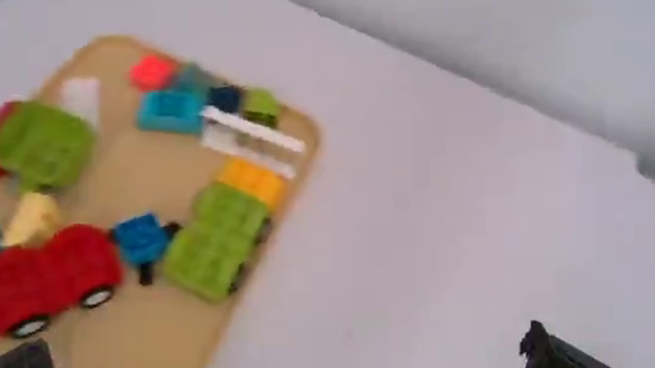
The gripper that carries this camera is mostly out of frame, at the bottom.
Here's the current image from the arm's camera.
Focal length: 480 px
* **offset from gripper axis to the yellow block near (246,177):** 2 inches to the left, then 4 inches down
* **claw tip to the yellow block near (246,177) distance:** 14 inches
